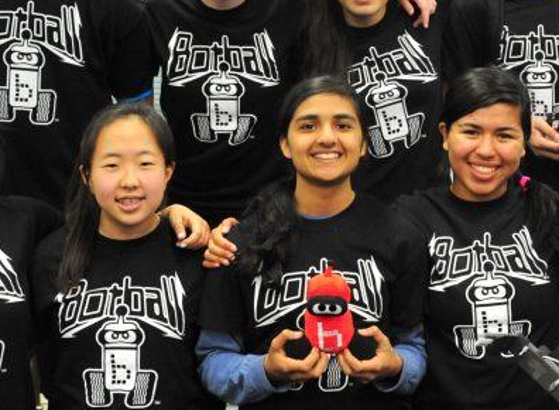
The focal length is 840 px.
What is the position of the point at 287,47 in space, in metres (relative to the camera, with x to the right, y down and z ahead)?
(0.02, -0.45, 2.36)

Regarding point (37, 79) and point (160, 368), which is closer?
point (160, 368)

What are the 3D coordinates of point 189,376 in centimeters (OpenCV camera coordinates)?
(-20, 38, 186)

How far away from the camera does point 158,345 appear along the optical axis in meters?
1.84

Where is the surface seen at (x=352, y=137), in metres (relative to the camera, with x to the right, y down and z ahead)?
(0.16, -0.15, 1.84)

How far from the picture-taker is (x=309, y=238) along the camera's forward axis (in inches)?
73.0

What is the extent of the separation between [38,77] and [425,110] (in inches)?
42.0

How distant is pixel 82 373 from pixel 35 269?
261 millimetres

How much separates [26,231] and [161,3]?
0.82 meters

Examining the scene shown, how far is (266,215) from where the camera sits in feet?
6.16

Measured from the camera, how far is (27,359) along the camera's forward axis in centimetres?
188

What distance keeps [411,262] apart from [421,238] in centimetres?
7

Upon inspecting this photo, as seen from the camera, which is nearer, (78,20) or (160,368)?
(160,368)

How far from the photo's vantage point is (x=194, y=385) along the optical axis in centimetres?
186

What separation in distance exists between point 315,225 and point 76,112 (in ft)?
2.74

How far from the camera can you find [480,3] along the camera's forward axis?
8.10 ft

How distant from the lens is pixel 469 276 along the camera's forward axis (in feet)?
6.34

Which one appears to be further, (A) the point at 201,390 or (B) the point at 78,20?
(B) the point at 78,20

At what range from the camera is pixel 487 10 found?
246 cm

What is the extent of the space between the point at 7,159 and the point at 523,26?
59.9 inches

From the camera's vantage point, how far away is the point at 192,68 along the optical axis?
7.67 feet
